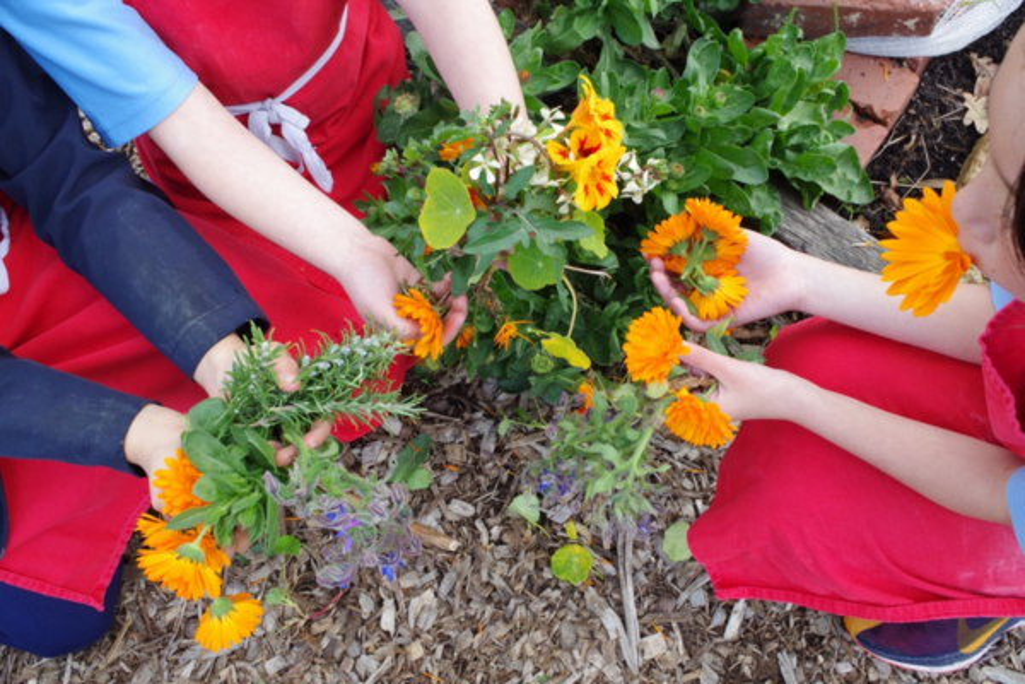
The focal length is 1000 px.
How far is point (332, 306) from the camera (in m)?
0.958
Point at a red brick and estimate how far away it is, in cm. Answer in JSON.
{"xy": [875, 98], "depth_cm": 114.8}
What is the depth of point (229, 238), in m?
0.961
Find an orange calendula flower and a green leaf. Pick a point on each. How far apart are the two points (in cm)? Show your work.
Orange calendula flower: at (925, 252), depth ≈ 67.9 cm
Green leaf: at (445, 209), depth ≈ 64.0 cm
Offset in the image plane ≈ 32.4 cm
Depth offset = 67.9 - 64.0 = 3.9 cm
Distance = sqrt(offset in the image plane^2 + depth offset^2) = sqrt(32.4^2 + 3.9^2) = 32.6 cm
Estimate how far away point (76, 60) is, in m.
0.812
